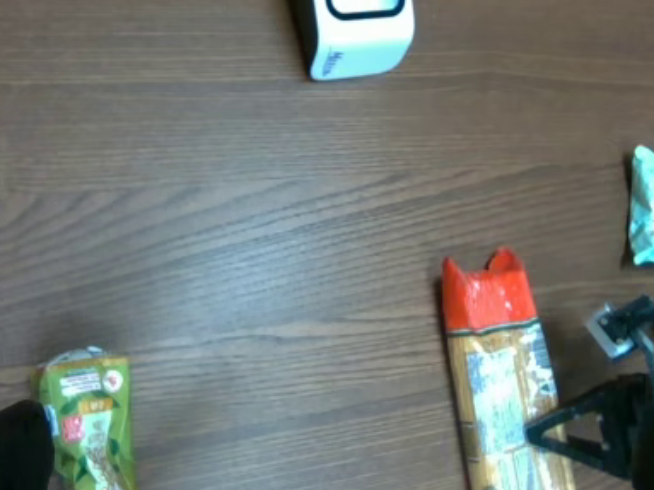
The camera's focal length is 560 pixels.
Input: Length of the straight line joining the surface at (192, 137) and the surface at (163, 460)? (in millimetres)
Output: It's about 251 millimetres.
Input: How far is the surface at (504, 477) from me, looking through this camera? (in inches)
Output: Estimated at 17.6 inches.
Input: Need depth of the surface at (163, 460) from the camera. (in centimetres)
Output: I'd estimate 40.7 centimetres.
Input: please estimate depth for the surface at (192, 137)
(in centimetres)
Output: The camera is 45.8 centimetres from the surface at (192, 137).
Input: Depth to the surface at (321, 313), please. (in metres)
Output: The camera is 0.461 metres from the surface at (321, 313).
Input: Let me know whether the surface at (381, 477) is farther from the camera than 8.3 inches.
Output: Yes
